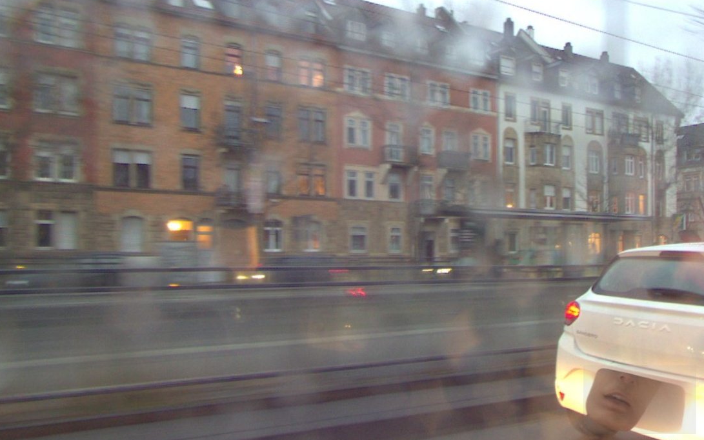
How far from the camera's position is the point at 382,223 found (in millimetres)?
45044

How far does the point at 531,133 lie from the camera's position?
52637 millimetres

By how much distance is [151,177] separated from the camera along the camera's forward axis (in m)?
36.5

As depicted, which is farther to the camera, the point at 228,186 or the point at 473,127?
the point at 473,127

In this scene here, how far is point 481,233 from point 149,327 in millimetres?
17466

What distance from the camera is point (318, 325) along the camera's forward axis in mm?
5242

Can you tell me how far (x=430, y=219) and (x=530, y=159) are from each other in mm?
11354

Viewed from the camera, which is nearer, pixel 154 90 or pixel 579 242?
pixel 579 242

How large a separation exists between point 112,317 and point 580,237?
2371 cm

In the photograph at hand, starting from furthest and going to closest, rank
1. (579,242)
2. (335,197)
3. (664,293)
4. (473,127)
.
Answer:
(473,127) → (335,197) → (579,242) → (664,293)

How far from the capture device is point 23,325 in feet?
13.9

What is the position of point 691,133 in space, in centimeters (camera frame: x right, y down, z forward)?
(1478, -360, 2777)

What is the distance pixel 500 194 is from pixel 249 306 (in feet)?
158

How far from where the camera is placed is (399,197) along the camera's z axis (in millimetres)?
45833

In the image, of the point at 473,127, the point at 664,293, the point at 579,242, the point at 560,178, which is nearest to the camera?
the point at 664,293

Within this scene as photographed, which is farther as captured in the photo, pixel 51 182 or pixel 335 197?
pixel 335 197

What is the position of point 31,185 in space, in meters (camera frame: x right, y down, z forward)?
(-16.71, -1.72, 33.17)

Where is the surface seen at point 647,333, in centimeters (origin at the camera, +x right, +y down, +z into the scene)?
(158, 58, 338)

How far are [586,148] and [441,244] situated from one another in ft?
64.0

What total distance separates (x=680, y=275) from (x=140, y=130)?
3590 centimetres

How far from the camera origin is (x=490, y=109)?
51.1m

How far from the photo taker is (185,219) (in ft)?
140

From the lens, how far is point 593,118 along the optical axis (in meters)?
58.6
